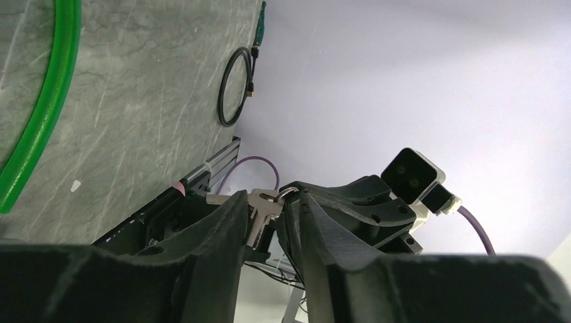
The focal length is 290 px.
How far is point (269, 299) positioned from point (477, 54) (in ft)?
3.150

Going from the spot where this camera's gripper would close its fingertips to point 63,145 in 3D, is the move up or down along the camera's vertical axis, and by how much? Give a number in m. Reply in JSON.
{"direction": "up", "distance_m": 0.031}

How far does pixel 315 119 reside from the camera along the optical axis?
0.663m

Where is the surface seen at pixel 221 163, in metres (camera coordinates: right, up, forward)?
(-0.134, 0.000, 0.613)

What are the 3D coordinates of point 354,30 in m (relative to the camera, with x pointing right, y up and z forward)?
(0.144, 0.274, 0.598)

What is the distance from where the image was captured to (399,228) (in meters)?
0.225

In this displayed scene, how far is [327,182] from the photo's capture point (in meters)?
0.705

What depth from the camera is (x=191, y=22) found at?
1.085ft

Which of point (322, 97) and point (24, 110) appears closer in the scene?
point (24, 110)

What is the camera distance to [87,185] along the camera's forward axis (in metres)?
0.248

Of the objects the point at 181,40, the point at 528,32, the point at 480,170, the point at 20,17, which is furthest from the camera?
the point at 480,170

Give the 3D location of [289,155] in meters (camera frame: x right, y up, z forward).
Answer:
(0.011, 0.018, 0.698)

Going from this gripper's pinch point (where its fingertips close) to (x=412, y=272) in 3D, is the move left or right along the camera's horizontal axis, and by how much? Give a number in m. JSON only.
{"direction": "right", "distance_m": 0.021}

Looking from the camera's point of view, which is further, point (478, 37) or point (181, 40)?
point (478, 37)

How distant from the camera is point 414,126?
2.098 feet

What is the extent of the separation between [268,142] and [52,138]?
0.511 metres

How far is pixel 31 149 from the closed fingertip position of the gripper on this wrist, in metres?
0.154

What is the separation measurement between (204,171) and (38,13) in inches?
14.86

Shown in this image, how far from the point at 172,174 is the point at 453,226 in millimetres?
661

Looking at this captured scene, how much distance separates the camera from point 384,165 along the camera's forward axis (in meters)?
0.674

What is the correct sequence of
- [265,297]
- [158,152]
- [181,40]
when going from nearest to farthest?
[181,40] < [158,152] < [265,297]

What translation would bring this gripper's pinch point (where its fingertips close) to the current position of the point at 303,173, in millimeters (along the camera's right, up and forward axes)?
(51, -8, 558)

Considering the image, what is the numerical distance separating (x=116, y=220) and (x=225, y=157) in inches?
13.50

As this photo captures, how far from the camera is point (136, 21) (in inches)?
9.55

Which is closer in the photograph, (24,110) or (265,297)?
(24,110)

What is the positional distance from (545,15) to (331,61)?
405 millimetres

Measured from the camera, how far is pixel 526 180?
0.645 m
